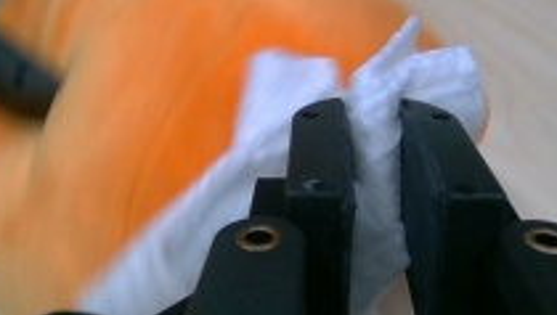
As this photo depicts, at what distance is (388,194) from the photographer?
9.5 cm

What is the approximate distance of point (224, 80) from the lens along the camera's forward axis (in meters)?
0.11

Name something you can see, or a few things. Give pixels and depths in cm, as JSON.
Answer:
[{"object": "white wipe", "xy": [415, 86], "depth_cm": 11.5}]

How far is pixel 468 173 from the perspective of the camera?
7.5 centimetres

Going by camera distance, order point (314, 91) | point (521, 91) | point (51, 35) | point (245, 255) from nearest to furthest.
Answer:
1. point (245, 255)
2. point (314, 91)
3. point (51, 35)
4. point (521, 91)

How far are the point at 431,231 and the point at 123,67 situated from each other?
73mm

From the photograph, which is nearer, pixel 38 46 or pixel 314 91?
pixel 314 91

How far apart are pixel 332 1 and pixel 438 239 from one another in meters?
0.08

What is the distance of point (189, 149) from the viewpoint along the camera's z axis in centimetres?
10.7

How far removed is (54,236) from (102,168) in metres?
0.02

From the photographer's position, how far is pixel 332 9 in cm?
13.0

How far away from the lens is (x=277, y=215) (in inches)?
3.05

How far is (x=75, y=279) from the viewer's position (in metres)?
0.11

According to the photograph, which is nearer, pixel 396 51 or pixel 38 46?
pixel 396 51

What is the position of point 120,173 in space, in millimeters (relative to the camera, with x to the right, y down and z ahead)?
(-29, 3, 108)

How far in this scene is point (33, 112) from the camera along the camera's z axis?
146 millimetres

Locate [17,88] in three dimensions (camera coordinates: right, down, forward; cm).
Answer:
(-6.3, -1.7, 14.3)

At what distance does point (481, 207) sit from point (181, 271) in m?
0.04
